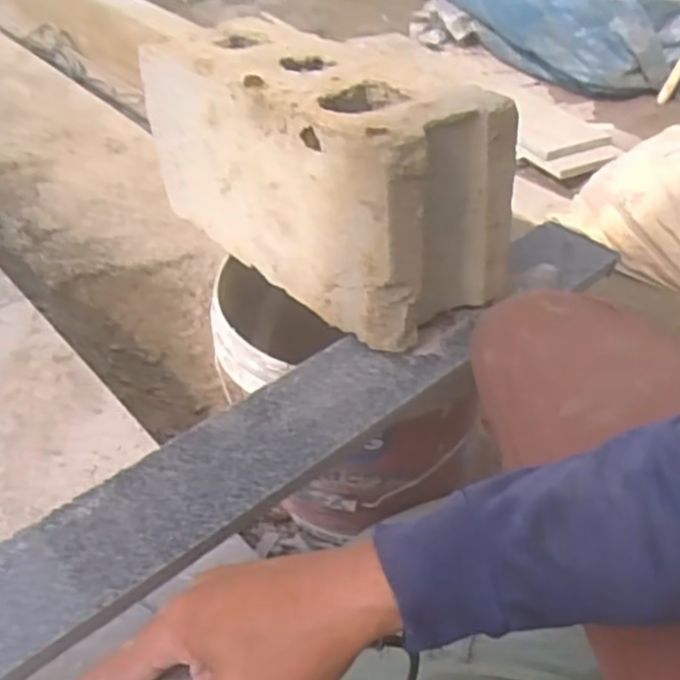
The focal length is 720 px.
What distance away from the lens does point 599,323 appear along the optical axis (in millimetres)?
512

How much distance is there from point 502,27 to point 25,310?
1244 millimetres

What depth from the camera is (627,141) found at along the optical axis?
144.7 centimetres

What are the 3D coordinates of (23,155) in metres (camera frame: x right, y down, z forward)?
(-0.691, -0.407, 1.682)

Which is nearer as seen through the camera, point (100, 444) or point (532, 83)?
point (100, 444)

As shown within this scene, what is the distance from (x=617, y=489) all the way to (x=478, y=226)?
0.311 metres

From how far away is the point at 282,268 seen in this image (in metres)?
0.679

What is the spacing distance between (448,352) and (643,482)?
29.2 cm

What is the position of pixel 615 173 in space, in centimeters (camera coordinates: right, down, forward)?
(50.8, -30.7, 127.5)

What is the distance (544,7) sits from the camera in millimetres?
1596

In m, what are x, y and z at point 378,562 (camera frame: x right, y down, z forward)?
(0.019, 0.104, 0.337)

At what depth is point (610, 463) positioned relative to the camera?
1.130 feet

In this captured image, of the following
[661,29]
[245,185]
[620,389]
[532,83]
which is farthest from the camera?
[532,83]

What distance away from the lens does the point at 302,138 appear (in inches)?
22.42

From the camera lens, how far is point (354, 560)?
34.2 cm

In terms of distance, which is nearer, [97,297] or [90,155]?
[97,297]

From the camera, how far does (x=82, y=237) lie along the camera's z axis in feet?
4.520

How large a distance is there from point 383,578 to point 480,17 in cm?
170.5

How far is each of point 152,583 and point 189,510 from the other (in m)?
0.054

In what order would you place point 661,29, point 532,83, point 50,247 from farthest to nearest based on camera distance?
point 532,83, point 661,29, point 50,247

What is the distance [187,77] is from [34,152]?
1.147m

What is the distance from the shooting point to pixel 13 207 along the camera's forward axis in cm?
144.3

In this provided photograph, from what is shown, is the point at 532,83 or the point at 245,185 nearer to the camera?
the point at 245,185
